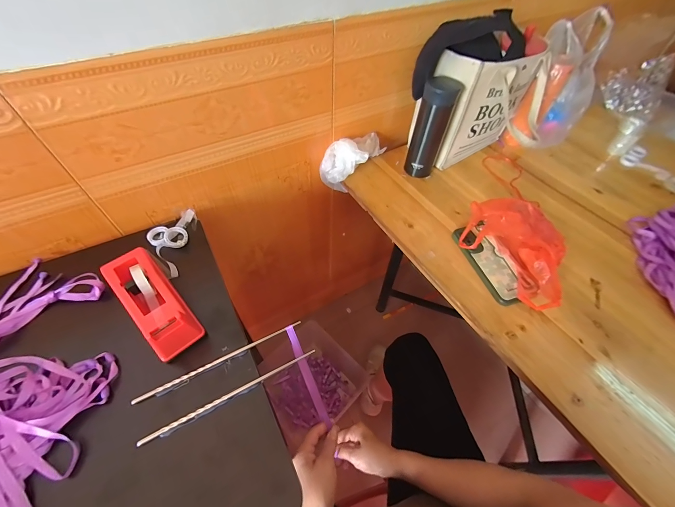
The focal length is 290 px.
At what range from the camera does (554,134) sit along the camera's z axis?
2.401 ft

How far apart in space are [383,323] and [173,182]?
39.43 inches

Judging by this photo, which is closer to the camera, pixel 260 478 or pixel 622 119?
pixel 260 478

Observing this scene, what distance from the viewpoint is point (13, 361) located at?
38.4 cm

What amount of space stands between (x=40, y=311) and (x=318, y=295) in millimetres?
859

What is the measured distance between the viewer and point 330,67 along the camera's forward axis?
526 millimetres

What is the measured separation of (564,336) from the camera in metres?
0.450

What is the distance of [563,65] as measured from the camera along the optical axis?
620 mm

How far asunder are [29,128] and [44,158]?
43 millimetres

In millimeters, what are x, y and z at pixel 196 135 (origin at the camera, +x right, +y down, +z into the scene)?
(-235, -198, 485)

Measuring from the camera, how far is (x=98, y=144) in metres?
0.427

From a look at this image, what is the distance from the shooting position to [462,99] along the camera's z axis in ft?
1.847

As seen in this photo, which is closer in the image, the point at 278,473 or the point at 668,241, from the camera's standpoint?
the point at 278,473

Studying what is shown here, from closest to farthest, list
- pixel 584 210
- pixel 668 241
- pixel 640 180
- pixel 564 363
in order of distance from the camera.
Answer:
pixel 564 363
pixel 668 241
pixel 584 210
pixel 640 180

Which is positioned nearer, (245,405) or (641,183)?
(245,405)

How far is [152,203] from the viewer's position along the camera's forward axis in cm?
53.5

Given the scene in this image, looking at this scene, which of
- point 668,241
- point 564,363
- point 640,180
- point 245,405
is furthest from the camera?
point 640,180

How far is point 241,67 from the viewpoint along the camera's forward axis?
45.2 cm

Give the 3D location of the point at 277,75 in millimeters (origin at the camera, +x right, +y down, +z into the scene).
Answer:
(-101, -298, 486)

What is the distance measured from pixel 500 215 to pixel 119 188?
66.9 centimetres

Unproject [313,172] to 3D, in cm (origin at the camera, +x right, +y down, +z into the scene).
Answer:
(-5.7, -18.9, 67.9)

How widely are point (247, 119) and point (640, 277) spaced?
74.9cm

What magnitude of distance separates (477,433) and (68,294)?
127.2 cm
